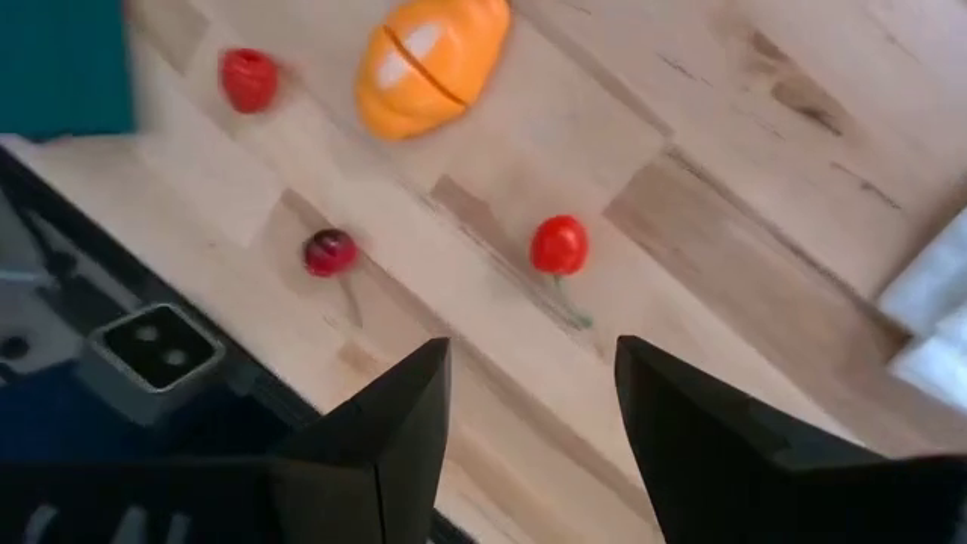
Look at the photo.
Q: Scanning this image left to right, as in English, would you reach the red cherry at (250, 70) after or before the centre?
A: Before
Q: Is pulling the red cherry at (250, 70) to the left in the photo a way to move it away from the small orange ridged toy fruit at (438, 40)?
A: Yes
